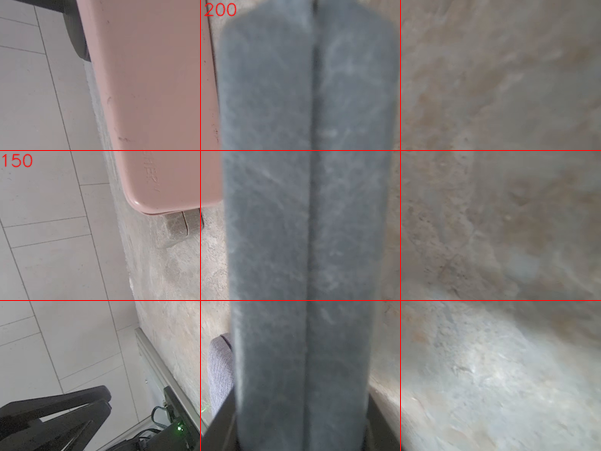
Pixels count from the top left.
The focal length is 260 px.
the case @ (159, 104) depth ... 6.9 in
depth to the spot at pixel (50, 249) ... 20.9 in
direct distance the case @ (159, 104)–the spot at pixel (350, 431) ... 7.8 in
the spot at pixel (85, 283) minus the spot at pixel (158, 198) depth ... 15.8 in
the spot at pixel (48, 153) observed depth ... 19.9 in
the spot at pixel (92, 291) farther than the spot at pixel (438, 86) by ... 19.3 in
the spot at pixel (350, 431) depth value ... 2.3 in
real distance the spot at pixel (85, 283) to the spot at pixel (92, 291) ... 0.9 in
